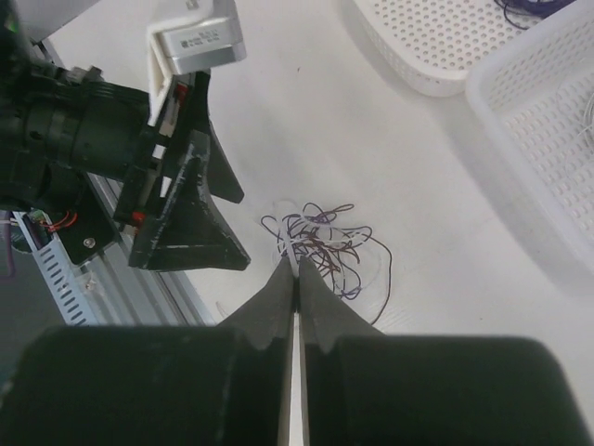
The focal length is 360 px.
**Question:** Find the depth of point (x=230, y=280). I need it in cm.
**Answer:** The depth is 44.3 centimeters.

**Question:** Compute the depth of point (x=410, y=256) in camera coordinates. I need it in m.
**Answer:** Approximately 0.429 meters.

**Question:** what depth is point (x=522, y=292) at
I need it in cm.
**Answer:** Maybe 41.1 centimeters.

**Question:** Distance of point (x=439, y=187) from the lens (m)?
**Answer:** Maybe 0.441 meters.

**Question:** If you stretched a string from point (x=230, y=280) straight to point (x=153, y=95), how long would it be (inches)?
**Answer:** Around 11.2 inches, point to point.

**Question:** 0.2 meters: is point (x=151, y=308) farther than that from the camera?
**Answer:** Yes

